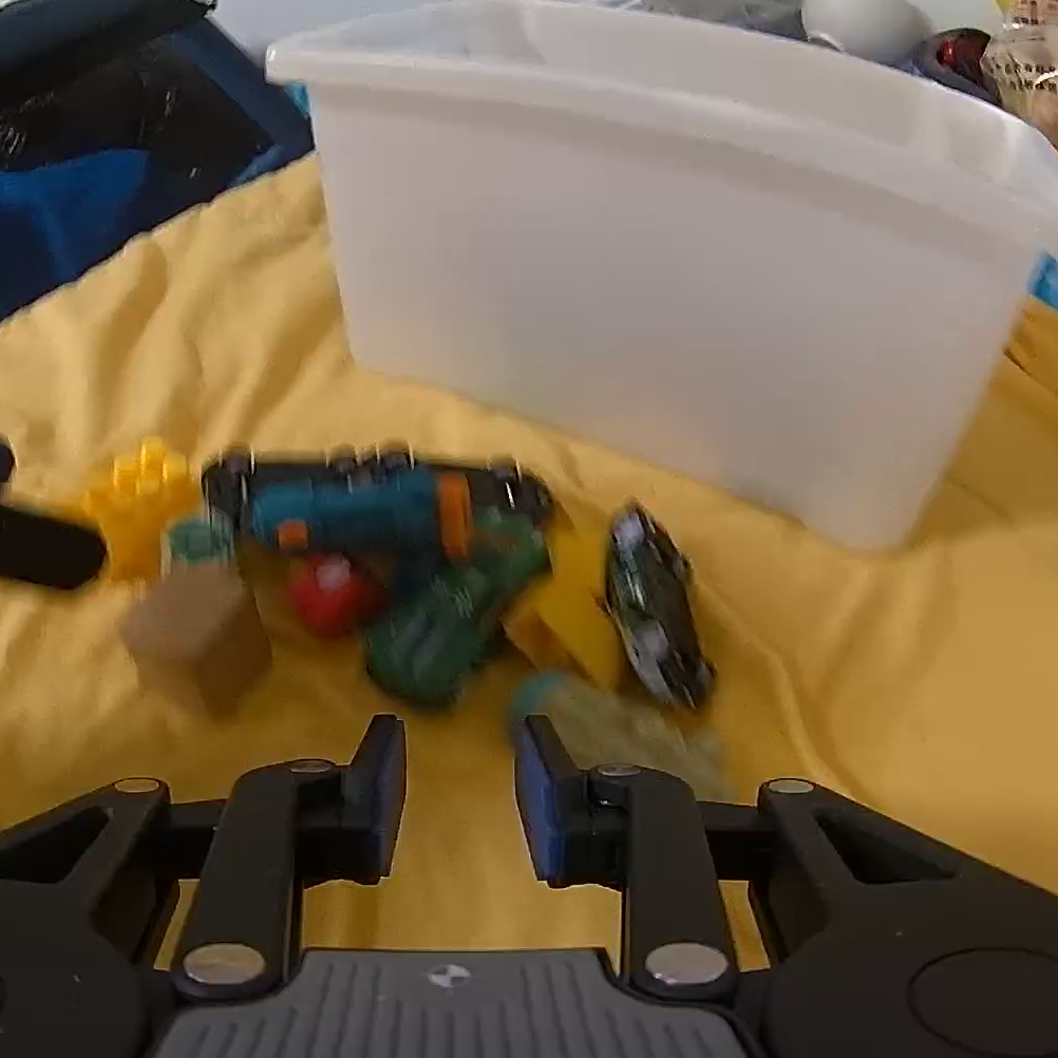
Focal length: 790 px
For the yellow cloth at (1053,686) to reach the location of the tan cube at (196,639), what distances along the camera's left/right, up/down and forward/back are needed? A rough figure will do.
Left: 248 millimeters; up: 19 millimeters; back: 7 millimeters
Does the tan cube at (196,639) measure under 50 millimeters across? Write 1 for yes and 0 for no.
1
